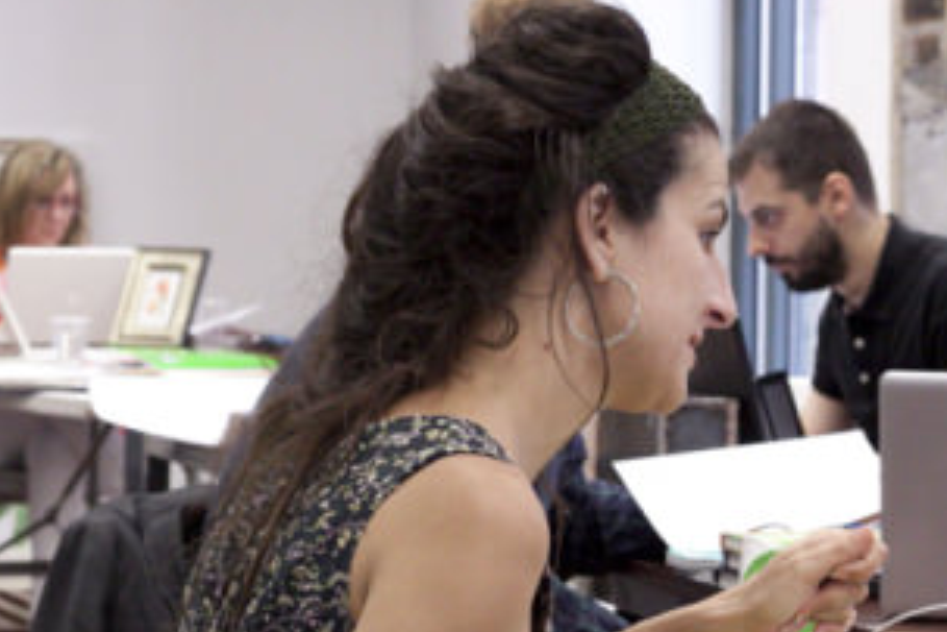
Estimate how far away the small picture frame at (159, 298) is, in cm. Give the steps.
Edges: (174, 247), (145, 347)
Real span ≈ 29.6 cm
Span in pixels = sqrt((174 - 145)^2 + (347 - 247)^2) = 104 px
Focal length ≈ 2590 px
Depth = focal length * real span / span in pixels = 2590 * 29.6 / 104 = 737.2 cm
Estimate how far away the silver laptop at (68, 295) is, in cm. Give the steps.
Edges: (1, 274), (129, 274)
Real span ≈ 36.7 cm
Span in pixels = 129 - 1 = 128 px
Depth = focal length * real span / span in pixels = 2590 * 36.7 / 128 = 742.6 cm
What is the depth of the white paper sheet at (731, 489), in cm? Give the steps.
Edges: (634, 504), (881, 471)
Real span ≈ 29.7 cm
Span in pixels = sqrt((881 - 634)^2 + (504 - 471)^2) = 249 px
Depth = focal length * real span / span in pixels = 2590 * 29.7 / 249 = 308.9 cm
